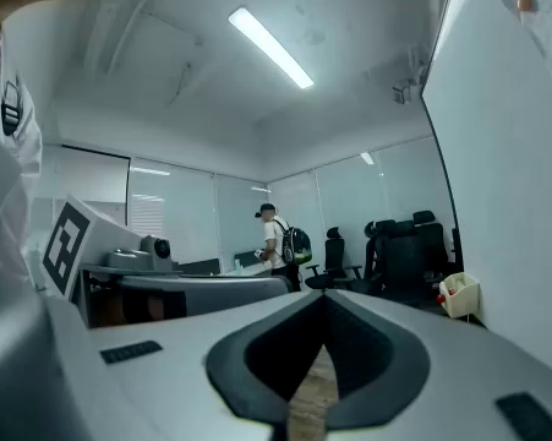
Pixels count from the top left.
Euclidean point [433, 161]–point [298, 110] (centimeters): 257
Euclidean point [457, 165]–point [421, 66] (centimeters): 216
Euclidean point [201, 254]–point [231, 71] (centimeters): 262
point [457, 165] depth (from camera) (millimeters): 384
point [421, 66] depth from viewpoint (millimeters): 1292
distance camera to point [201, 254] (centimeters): 268
